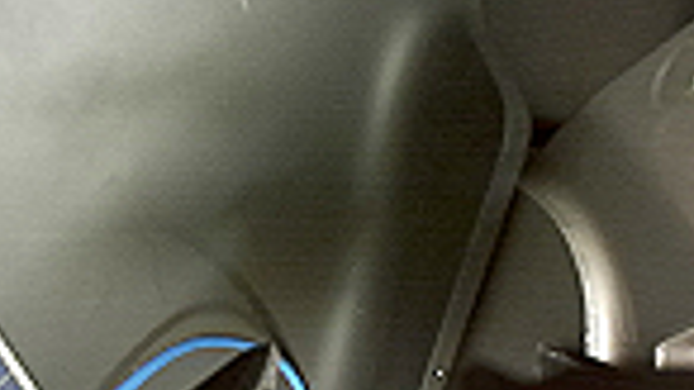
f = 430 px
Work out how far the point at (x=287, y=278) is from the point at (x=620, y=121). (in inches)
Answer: ~5.2 inches.
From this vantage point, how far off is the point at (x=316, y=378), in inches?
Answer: ~7.6 inches.
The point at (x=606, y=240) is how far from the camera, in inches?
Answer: ~5.1 inches.
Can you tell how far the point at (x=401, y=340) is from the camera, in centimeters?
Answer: ~17.3 centimeters.
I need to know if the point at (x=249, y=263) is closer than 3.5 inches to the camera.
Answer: No.
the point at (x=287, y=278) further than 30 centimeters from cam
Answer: No.
